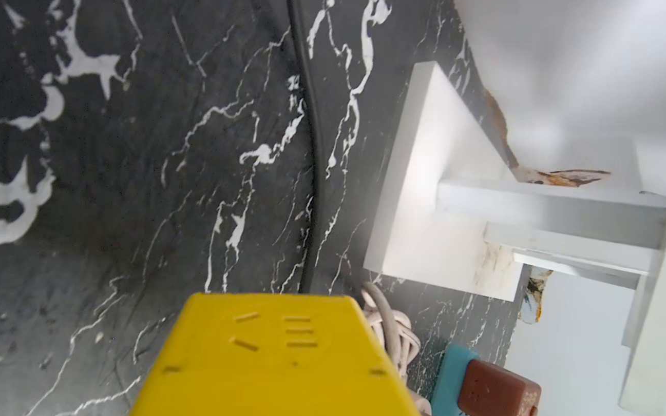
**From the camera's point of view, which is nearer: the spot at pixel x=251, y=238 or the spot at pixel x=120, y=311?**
The spot at pixel x=120, y=311.

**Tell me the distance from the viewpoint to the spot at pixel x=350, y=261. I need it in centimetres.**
Approximately 24.7 centimetres.

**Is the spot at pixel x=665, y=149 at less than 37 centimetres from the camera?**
No.

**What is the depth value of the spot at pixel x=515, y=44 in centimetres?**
Approximately 37.5 centimetres.

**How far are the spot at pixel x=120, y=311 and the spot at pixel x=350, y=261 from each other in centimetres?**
Approximately 15.5 centimetres.

